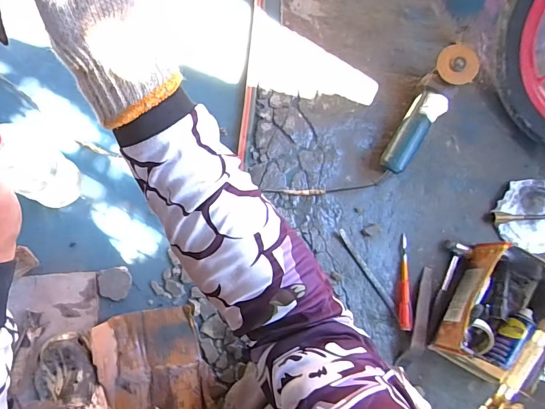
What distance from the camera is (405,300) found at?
0.827m

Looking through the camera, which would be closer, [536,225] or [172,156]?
[172,156]

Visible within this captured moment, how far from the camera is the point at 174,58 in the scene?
85.1 centimetres

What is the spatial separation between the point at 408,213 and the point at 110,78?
0.769 metres

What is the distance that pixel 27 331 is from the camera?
2.074 feet

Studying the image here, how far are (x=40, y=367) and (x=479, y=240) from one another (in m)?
0.943

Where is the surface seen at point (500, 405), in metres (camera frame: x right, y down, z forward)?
(0.406, 0.363, 0.703)

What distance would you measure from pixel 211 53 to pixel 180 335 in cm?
60.5

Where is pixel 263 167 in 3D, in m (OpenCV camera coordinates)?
(-0.023, -0.075, 0.822)

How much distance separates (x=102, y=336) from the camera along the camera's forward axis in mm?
639

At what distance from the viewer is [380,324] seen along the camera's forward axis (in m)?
0.820

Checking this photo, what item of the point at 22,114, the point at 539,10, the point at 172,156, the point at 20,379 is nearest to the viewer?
the point at 172,156

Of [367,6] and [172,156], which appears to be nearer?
[172,156]

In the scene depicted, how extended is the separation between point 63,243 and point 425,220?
76.4 centimetres

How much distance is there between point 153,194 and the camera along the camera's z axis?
0.886 feet

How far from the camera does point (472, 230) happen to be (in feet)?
2.954

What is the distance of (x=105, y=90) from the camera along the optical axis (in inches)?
8.79

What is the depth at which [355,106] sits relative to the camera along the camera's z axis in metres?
0.888

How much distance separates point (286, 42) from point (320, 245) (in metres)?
0.450

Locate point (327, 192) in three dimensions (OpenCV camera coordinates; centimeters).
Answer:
(11.4, -2.3, 84.1)

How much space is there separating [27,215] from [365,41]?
81.5cm

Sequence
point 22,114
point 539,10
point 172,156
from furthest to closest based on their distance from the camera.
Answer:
1. point 539,10
2. point 22,114
3. point 172,156
